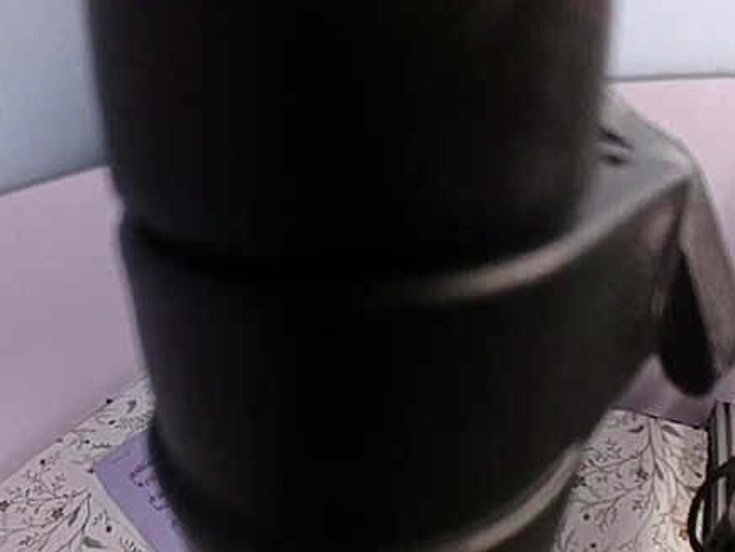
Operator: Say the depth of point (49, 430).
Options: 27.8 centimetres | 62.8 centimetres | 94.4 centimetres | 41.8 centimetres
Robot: 62.8 centimetres
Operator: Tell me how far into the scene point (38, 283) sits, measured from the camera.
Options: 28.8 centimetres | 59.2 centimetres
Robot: 59.2 centimetres
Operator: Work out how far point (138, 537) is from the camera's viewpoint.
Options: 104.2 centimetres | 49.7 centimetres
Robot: 49.7 centimetres
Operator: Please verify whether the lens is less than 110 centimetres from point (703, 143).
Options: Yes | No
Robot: Yes
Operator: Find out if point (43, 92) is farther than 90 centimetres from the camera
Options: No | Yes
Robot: No
